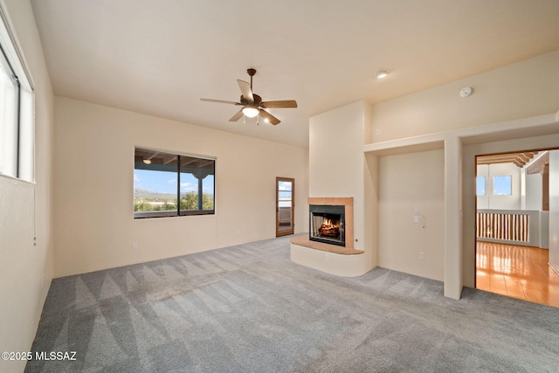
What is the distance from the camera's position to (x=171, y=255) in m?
5.19

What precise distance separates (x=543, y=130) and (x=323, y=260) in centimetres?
357

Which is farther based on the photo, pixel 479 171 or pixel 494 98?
pixel 479 171

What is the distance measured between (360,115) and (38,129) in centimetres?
470

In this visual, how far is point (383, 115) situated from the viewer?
4.23 meters

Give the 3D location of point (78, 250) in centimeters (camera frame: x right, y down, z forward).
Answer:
(-373, 118, 414)

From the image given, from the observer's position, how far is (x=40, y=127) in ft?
9.07

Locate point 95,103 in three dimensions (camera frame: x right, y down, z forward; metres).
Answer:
(-3.58, -1.61, 4.34)

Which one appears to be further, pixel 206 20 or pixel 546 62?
pixel 546 62

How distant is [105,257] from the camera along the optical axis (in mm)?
4383

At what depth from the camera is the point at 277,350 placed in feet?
6.80

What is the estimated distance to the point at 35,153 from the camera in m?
2.47

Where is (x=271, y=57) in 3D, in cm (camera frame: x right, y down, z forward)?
(-11, -168, 289)

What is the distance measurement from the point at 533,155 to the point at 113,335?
9875 millimetres

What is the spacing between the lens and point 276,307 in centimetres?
287

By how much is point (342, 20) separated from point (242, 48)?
119 centimetres

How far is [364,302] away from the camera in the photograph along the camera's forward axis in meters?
2.99

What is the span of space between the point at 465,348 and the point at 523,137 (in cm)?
296

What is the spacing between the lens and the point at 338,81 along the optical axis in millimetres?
3504

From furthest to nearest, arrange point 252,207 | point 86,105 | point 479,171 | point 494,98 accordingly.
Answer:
point 479,171, point 252,207, point 86,105, point 494,98

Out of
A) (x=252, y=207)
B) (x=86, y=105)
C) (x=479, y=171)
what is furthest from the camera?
(x=479, y=171)

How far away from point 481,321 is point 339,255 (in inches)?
76.4

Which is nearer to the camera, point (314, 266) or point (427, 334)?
point (427, 334)
